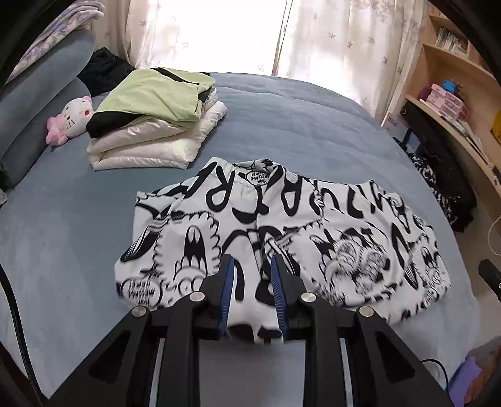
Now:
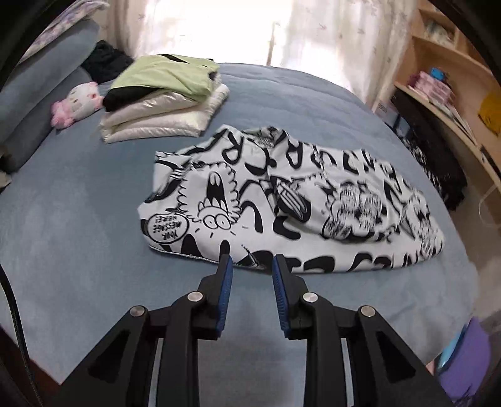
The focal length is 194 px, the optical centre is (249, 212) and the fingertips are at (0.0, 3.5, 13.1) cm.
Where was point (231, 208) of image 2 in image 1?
[211, 268]
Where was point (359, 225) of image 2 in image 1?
[355, 289]
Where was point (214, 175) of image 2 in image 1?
[192, 229]
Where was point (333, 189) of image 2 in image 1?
[331, 243]
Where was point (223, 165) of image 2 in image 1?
[205, 216]
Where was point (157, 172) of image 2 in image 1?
[137, 217]
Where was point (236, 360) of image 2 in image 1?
out of view
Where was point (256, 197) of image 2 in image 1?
[242, 252]
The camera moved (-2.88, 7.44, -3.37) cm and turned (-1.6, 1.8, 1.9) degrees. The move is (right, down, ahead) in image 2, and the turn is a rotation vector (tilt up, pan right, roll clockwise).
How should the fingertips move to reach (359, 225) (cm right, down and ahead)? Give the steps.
Match in image 1: (355, 289)
Lens distortion: too large to triangulate
Depth: about 26.5 cm
Right of the camera: about 17.0 cm
Down from the camera: about 2.0 cm
From the fingertips = (right, down, depth) - fingertips = (17.0, 2.0, 26.5) - (0.0, 3.5, 13.1) = (17.0, -1.5, 13.4) cm
Between the fingers? no
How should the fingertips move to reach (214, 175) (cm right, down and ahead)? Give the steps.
Match in image 1: (192, 229)
Lens distortion: small
Corrected for the turn = (192, 229) rotated by (1.6, -1.8, -1.9) degrees = (186, 226)
Shift in y = 226 - 175 = 51 px
Pixels from centre = 226 - 212 = 14 px
Depth = (focal length * move down - pixels from centre * move ahead) / shift = (194 * 7.44 - 14 * (-3.37)) / 51 = (1443.36 - (-47.18)) / 51 = 1490.54 / 51 = 29.2 cm
Right of the camera: about -5.5 cm
Down from the camera: about -5.7 cm
From the fingertips = (right, down, depth) - fingertips = (-5.5, -5.7, 29.2) - (0.0, 3.5, 13.1) = (-5.5, -9.2, 16.1) cm
Between the fingers? no
